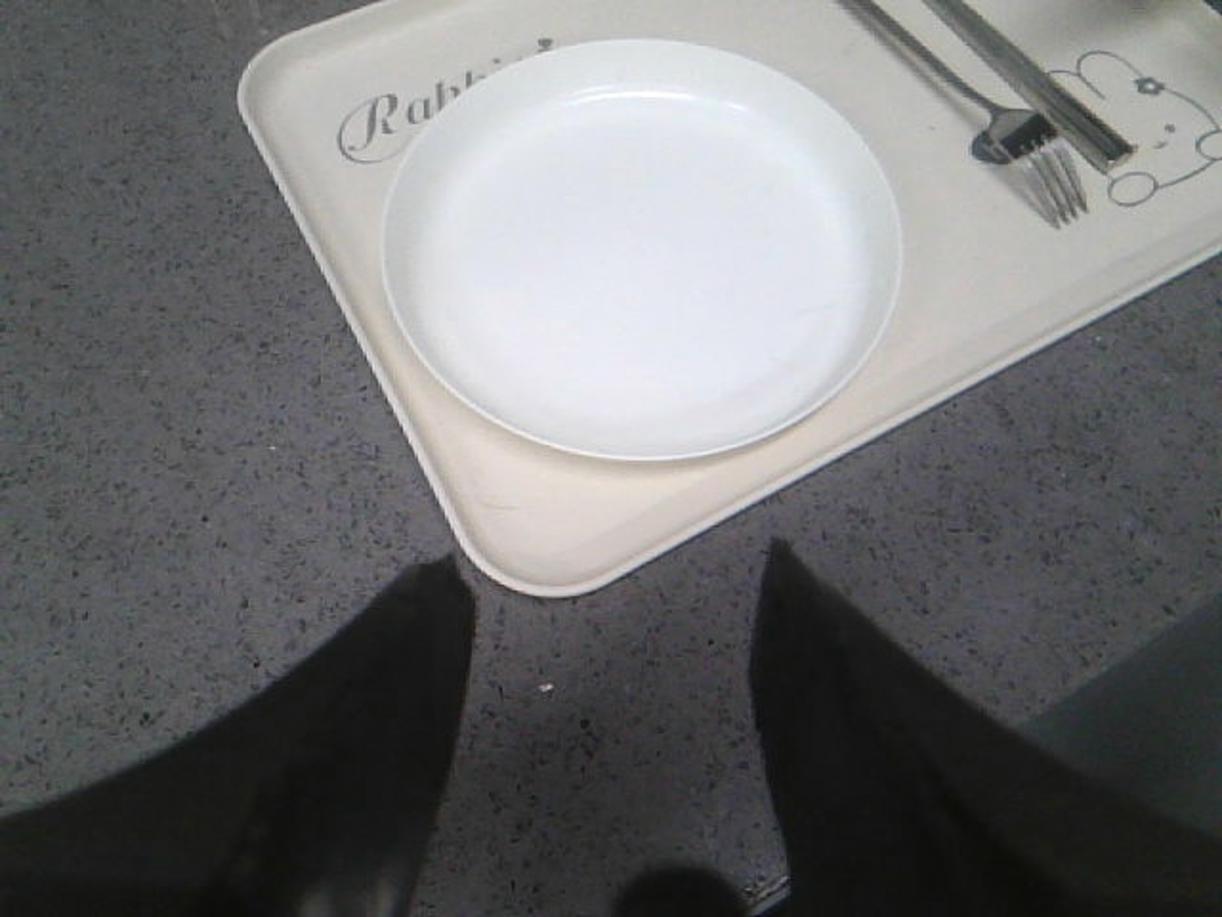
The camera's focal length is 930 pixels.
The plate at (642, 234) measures 18.4 centimetres across.
